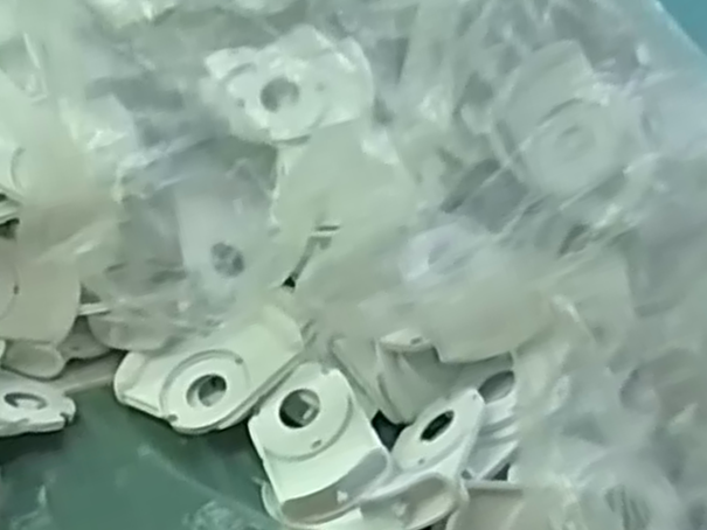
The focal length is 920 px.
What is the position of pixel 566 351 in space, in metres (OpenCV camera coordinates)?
(0.103, 0.042, 0.451)

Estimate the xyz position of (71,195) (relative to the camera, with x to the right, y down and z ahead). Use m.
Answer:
(-0.150, -0.037, 0.488)

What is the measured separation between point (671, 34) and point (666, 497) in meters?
0.253

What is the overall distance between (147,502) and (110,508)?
0.062 ft

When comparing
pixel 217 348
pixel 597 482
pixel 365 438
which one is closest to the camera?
pixel 597 482

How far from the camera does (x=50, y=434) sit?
1.620 ft

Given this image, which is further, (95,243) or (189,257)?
(189,257)

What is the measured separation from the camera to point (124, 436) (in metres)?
0.501

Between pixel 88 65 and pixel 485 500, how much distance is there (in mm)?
333

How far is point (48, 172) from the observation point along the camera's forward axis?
480mm

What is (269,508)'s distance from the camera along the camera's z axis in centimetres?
46.6

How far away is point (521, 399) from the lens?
44.6 cm

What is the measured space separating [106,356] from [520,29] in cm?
32.3

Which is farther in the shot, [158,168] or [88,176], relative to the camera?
[158,168]

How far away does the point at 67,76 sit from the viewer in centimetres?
50.6

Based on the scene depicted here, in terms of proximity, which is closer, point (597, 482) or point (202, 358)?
point (597, 482)

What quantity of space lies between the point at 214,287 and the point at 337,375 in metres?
0.094

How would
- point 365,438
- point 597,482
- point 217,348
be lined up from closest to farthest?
point 597,482, point 365,438, point 217,348

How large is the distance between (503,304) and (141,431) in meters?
0.210

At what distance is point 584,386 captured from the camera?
44.5 cm

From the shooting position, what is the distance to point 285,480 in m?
0.465

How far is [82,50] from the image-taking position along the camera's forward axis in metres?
0.537

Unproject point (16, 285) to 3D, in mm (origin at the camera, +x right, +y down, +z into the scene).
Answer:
(-196, 12, 532)
